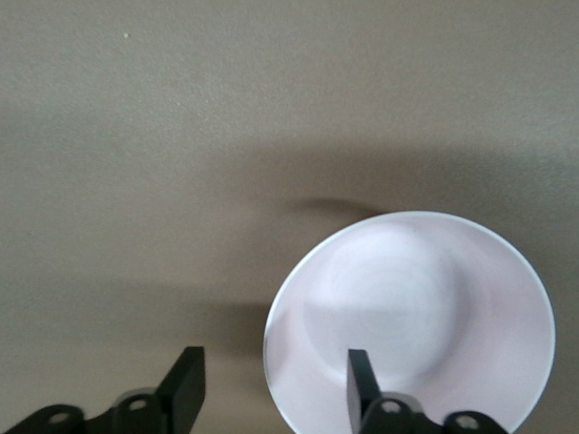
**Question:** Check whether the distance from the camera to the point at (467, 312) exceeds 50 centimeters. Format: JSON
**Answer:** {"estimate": false}

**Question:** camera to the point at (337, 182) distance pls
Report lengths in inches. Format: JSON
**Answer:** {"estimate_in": 7.8}

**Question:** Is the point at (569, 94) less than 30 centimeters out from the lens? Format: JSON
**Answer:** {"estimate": true}

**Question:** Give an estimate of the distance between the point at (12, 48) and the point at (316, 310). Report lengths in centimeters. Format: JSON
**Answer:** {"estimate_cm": 18.9}

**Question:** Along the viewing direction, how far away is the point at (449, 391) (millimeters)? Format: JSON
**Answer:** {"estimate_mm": 198}

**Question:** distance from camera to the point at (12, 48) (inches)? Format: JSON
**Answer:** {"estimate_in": 7.5}

